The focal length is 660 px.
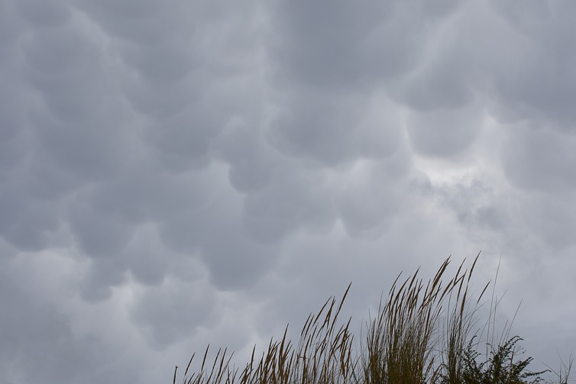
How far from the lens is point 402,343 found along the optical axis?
20.8ft

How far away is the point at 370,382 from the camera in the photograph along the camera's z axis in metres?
6.41

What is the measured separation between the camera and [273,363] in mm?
4824

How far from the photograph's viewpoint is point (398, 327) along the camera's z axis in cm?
638

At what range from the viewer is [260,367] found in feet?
16.0

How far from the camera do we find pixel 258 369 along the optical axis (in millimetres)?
4887

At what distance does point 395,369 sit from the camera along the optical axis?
20.6ft

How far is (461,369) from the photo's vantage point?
6010 mm
